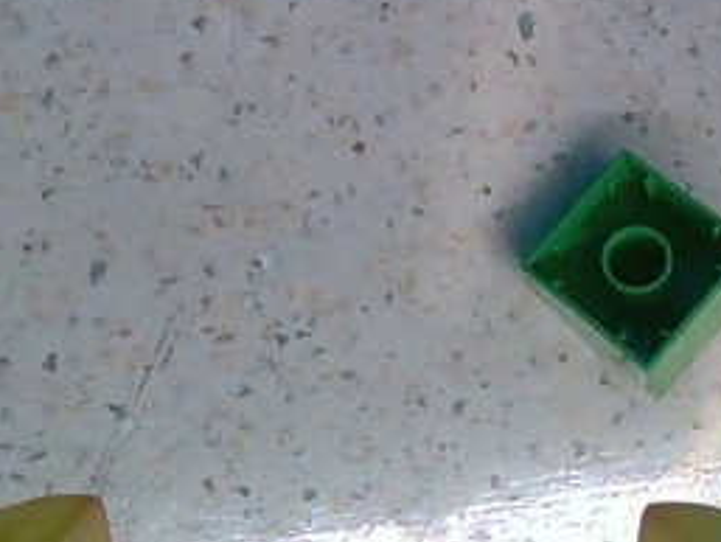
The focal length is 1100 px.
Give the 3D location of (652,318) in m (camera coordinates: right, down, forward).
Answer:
(0.054, 0.009, 0.206)

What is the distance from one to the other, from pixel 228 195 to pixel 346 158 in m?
0.024

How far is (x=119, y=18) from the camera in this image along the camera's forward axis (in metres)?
0.193

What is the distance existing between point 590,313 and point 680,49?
5.9 cm

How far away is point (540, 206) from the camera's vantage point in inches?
8.71

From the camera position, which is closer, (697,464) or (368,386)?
(368,386)

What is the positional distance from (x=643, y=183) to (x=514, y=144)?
0.026 m

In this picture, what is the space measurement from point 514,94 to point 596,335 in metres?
0.050

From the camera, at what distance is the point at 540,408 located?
23.1 cm

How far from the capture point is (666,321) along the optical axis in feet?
0.672

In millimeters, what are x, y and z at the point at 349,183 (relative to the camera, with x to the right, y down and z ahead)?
(-2, -17, 210)

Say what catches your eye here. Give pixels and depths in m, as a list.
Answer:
- green square brick (643,268): 0.210 m

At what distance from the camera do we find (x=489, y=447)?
230 mm

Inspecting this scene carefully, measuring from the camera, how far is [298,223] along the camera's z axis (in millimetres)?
209

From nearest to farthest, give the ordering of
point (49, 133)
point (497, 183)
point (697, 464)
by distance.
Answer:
point (49, 133) < point (497, 183) < point (697, 464)

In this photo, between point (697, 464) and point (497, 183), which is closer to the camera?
point (497, 183)

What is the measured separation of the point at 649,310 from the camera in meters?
0.207

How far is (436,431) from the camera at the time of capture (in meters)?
0.226
